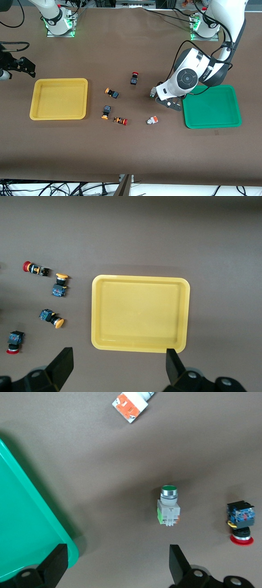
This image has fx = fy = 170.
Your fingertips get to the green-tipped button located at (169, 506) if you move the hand 74 mm right, 13 mm up and 122 mm forward.
